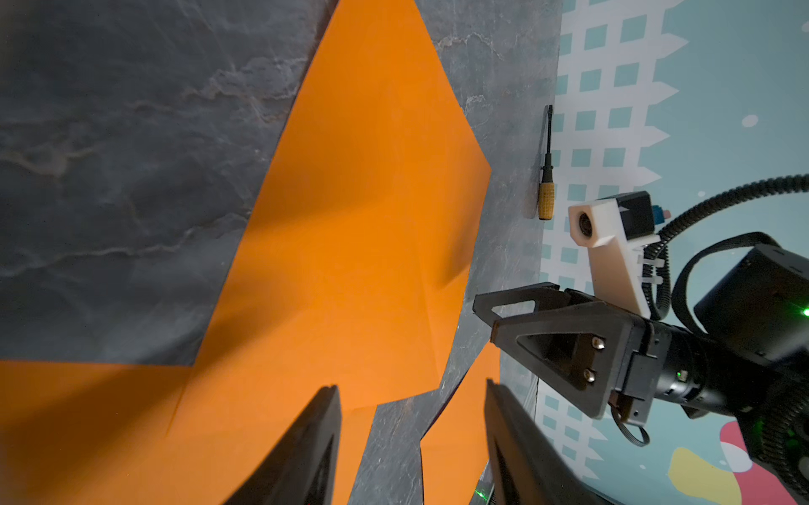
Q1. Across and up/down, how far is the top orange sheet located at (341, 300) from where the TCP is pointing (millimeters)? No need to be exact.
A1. Left by 32 mm / up by 5 mm.

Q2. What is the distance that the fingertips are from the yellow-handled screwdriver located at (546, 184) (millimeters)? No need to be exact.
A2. About 426 mm.

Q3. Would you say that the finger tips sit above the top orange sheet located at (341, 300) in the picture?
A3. No.

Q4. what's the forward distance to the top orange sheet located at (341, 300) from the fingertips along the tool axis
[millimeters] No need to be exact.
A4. About 48 mm.

